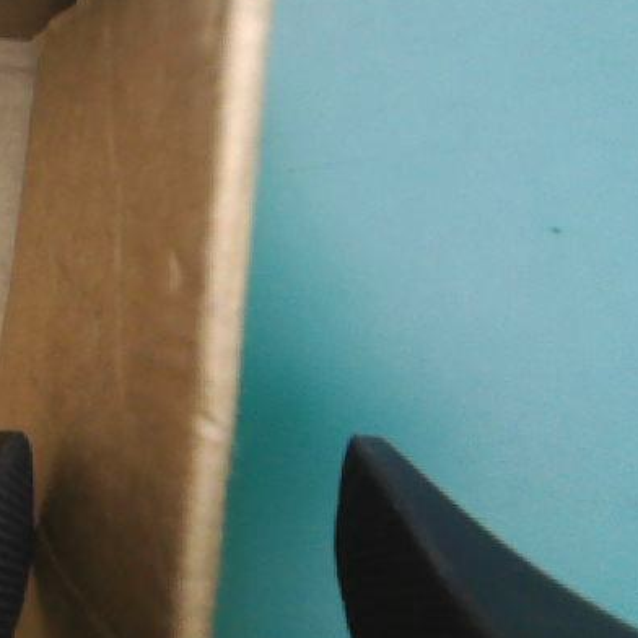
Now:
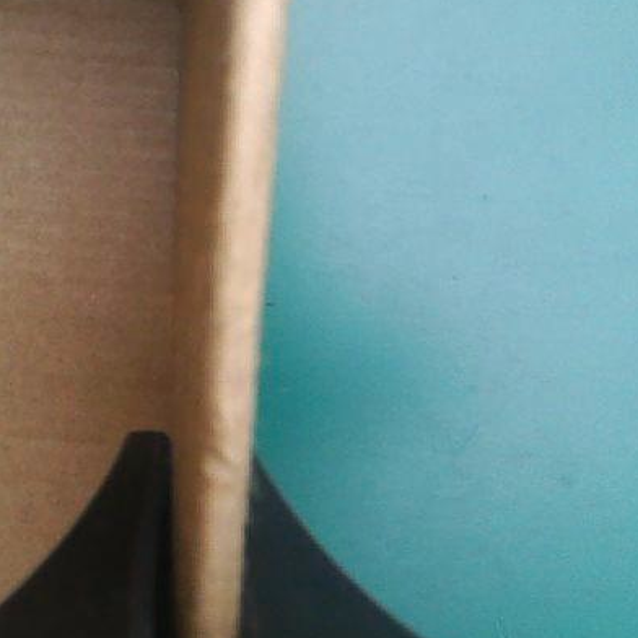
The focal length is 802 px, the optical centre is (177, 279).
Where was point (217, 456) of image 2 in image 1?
moved
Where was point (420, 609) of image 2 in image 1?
out of view
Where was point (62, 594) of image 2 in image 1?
on the gripper
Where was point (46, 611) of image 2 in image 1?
on the gripper
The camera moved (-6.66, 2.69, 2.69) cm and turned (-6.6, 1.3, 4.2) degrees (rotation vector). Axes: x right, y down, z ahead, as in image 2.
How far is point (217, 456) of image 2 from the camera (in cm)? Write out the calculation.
Match in image 1: it moved, so can't triangulate
Depth ≈ 7.7 cm
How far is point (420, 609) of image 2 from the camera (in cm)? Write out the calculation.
Match in image 1: out of view, so can't triangulate
Depth ≈ 16.9 cm
